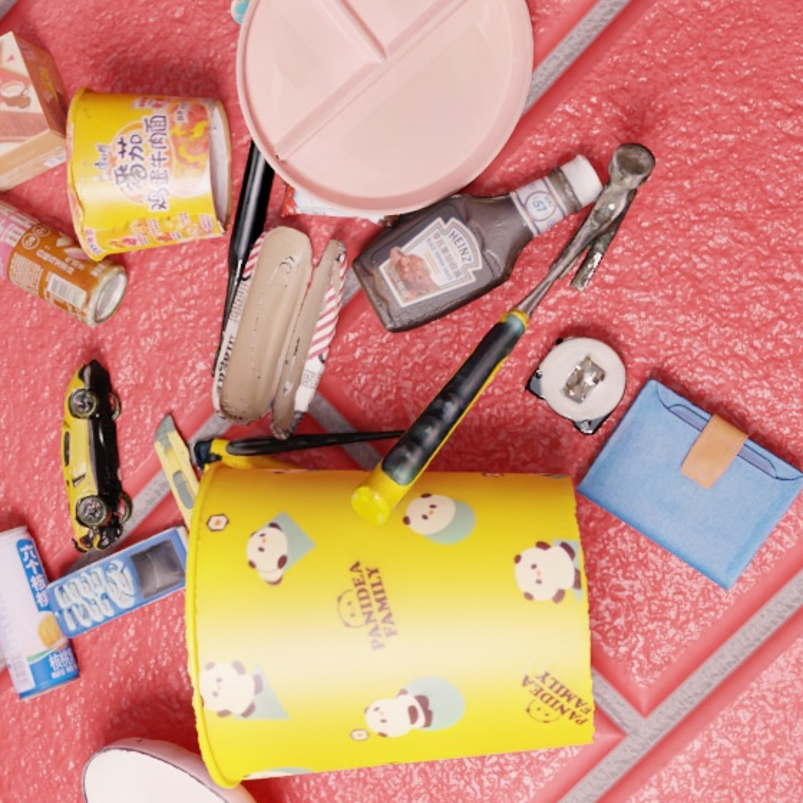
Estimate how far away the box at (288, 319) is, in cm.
103.3
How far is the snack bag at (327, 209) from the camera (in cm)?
104.9
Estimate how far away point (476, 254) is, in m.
0.988
